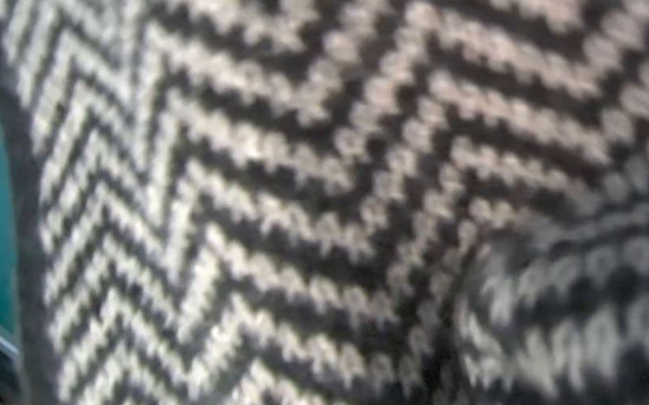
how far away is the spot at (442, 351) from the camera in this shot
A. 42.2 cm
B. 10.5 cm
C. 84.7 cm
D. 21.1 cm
B. 10.5 cm

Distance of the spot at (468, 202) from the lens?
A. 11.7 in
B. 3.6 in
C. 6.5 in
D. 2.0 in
B. 3.6 in

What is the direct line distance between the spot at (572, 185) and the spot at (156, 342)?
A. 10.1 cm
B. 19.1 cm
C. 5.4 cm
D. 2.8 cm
A. 10.1 cm

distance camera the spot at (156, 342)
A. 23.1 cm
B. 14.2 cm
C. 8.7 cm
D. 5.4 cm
B. 14.2 cm

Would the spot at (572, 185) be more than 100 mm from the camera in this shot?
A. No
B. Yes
A. No

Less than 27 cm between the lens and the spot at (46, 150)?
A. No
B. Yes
B. Yes

